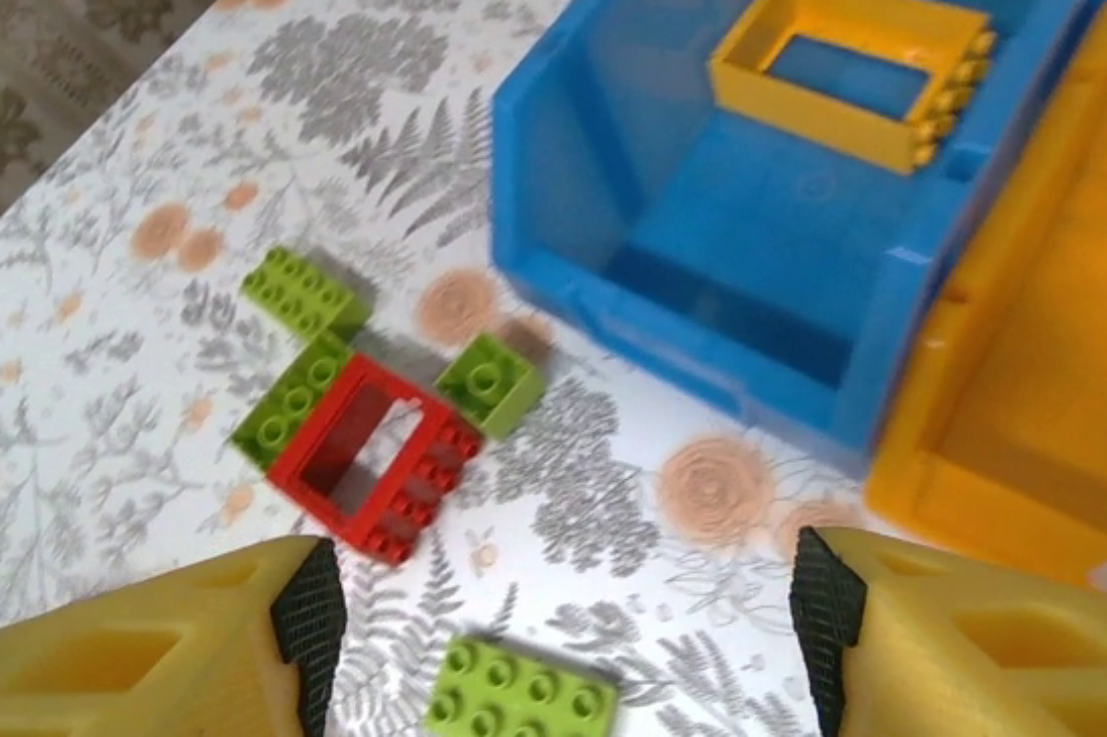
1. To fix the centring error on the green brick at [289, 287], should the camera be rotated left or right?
left
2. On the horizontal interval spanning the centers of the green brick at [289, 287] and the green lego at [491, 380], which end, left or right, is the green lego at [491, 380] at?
right
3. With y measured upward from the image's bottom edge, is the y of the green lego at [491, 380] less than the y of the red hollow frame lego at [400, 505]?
no
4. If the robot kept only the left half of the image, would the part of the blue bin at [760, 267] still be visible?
no
